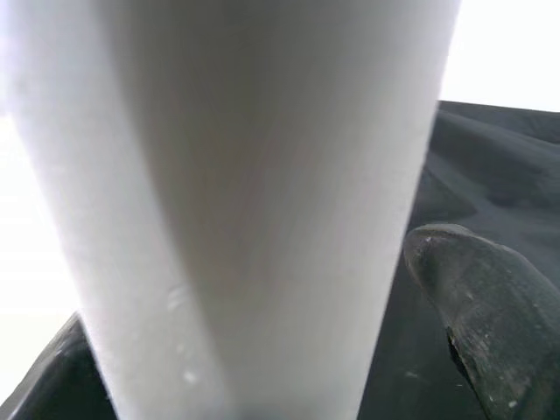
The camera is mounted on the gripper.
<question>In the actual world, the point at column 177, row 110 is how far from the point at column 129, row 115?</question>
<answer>~11 millimetres</answer>
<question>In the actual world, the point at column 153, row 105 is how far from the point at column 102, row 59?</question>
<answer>~26 millimetres</answer>
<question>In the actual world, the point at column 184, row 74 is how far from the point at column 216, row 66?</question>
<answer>~10 millimetres</answer>
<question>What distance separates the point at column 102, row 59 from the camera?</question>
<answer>~82 millimetres</answer>
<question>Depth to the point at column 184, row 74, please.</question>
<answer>~72 millimetres</answer>
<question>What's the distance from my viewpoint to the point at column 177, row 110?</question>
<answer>~71 millimetres</answer>
